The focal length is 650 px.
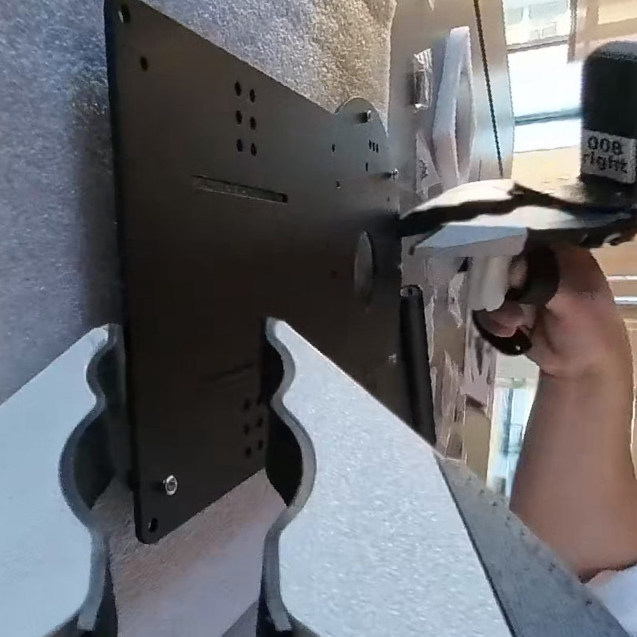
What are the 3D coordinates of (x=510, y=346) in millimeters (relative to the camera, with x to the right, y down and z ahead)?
(130, 27, 497)

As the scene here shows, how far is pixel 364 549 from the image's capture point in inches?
3.12

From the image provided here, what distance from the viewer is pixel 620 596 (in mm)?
544

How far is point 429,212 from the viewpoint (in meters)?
0.419

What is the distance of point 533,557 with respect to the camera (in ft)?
0.269

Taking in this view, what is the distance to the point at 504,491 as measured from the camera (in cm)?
455.1

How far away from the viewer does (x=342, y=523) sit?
83mm

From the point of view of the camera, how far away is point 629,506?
56.7 cm

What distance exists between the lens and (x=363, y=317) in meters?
0.340

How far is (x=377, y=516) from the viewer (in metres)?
0.085
